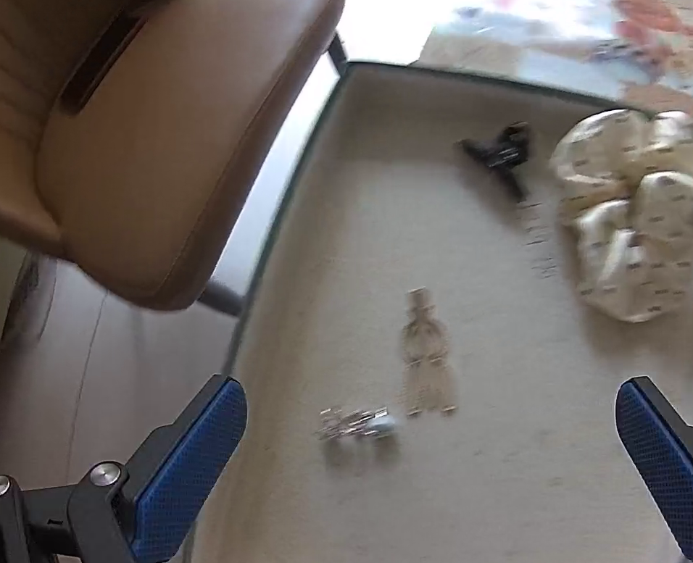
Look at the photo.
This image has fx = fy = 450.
more remote of the cream scrunchie located at column 637, row 214 and the brown chair located at column 62, row 104: the brown chair
the black hair clip located at column 500, row 156 range from camera: 20.1 centimetres
greater camera distance (pixel column 107, row 543, the shallow grey box located at column 309, row 162): the shallow grey box located at column 309, row 162
depth at pixel column 409, row 443: 19.2 centimetres
measured distance the cream scrunchie located at column 637, row 214 to the shallow grey box located at column 309, row 162: 15.7 centimetres
estimated 3D distance, the brown chair located at column 62, row 104 to pixel column 409, row 443: 68.0 centimetres
